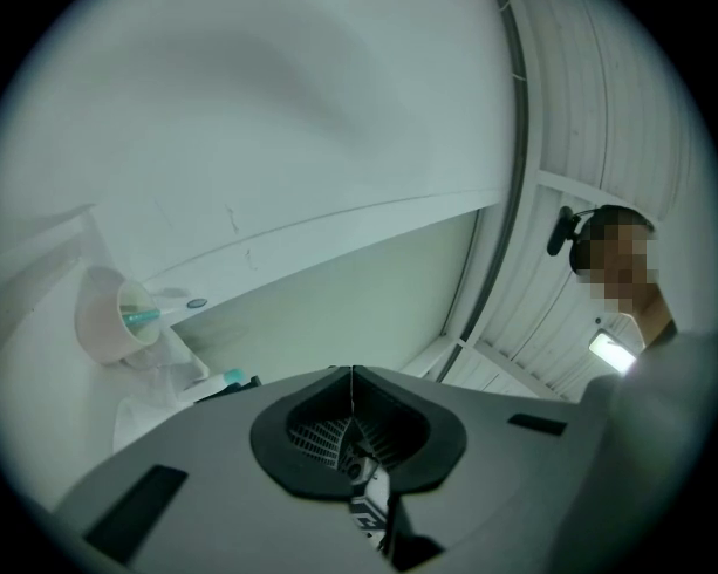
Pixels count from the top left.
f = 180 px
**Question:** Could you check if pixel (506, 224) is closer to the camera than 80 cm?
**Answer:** No.

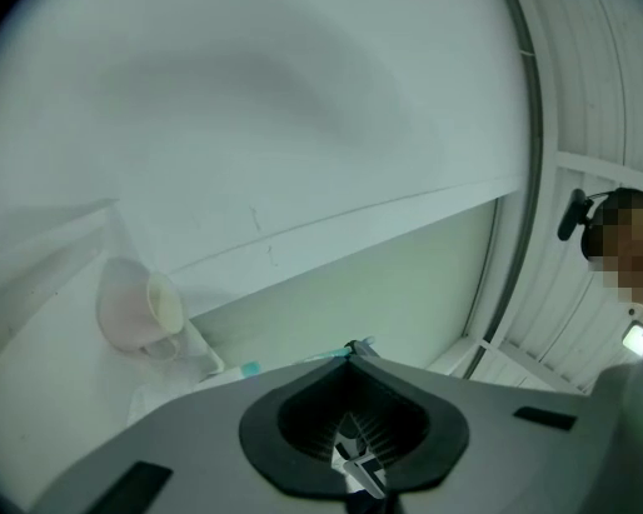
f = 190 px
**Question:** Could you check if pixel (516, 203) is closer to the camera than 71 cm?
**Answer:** No.

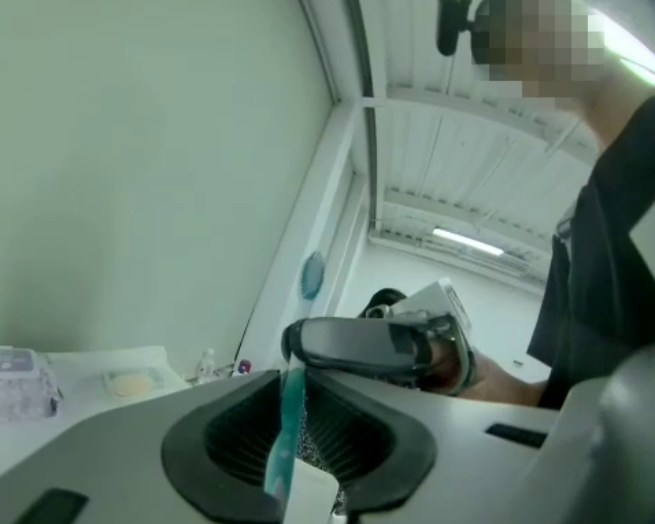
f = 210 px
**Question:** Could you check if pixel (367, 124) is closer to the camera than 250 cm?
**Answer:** Yes.

